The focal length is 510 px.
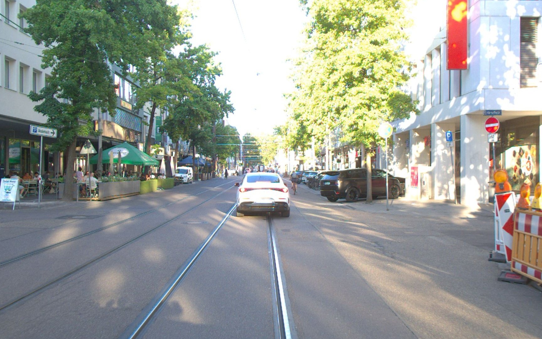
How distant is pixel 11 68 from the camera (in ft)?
92.2

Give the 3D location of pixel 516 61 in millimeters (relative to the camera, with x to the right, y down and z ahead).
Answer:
(10045, -4192, 20765)

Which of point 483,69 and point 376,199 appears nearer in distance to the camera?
point 483,69

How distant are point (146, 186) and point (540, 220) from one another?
31.5 meters

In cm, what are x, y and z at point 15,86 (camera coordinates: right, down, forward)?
(-1415, -440, 2812)

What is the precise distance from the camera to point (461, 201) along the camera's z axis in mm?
23782

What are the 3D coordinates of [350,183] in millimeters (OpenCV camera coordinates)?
(4248, 704, 27077)

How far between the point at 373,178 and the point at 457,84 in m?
6.65

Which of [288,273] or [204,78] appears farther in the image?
[204,78]

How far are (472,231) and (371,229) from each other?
2736 millimetres

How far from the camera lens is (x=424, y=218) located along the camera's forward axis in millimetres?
17070

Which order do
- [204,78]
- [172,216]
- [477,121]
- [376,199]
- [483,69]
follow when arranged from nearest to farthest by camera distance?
[172,216] < [483,69] < [477,121] < [376,199] < [204,78]

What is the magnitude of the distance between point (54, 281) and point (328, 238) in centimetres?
645

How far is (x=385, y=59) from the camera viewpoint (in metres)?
25.9

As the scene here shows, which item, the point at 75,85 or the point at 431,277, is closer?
the point at 431,277

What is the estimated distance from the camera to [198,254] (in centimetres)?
939

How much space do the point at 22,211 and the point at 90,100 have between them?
22.7 feet

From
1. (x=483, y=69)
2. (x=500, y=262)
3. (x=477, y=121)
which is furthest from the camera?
(x=477, y=121)

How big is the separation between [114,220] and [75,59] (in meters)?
11.3

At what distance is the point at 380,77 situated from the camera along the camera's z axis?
27169mm

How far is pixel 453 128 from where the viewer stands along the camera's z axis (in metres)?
25.8

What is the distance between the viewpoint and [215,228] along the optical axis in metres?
14.0

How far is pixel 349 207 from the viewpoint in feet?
77.0
